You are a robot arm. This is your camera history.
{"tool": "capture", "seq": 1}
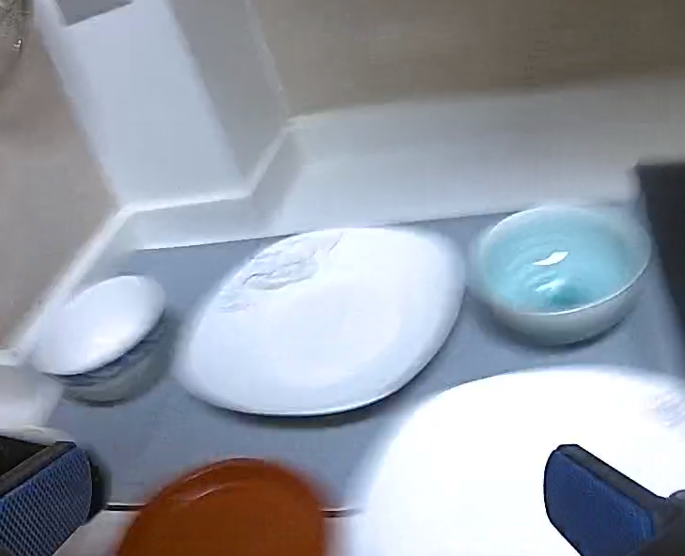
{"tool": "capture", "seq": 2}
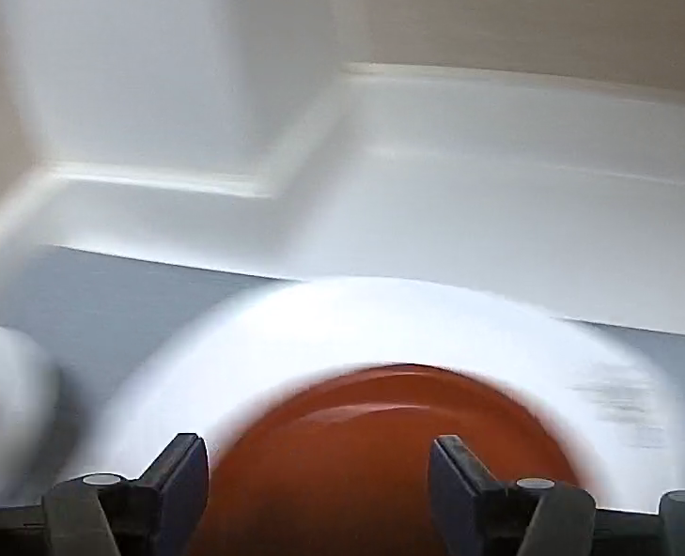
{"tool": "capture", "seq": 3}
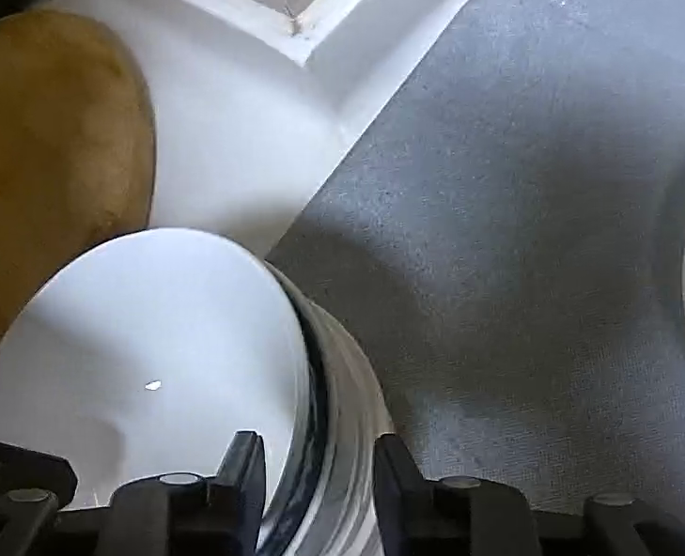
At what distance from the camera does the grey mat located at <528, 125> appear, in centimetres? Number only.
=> 26
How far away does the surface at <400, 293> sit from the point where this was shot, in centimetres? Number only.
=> 26
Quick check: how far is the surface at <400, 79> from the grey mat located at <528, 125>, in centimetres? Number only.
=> 6
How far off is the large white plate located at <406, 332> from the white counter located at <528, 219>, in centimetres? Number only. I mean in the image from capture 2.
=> 13
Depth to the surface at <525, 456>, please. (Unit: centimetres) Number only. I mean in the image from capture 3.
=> 23
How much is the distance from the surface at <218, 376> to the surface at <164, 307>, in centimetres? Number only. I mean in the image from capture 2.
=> 8
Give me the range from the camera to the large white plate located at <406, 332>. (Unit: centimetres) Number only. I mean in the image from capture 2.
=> 29
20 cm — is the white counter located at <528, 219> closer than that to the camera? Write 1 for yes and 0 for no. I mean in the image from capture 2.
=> 0
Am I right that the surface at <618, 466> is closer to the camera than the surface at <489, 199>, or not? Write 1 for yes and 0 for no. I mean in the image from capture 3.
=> 1
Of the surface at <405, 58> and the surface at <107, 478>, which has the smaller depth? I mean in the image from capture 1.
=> surface at <107, 478>
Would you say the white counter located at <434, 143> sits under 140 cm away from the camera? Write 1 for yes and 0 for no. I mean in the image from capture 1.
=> 1
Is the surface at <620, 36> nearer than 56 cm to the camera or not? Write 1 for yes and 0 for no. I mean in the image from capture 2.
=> 1
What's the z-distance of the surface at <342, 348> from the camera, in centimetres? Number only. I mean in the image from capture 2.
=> 29
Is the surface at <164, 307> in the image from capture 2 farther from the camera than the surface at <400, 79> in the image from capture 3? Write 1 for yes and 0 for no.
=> 1
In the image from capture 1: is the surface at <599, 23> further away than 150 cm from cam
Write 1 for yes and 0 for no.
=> 0
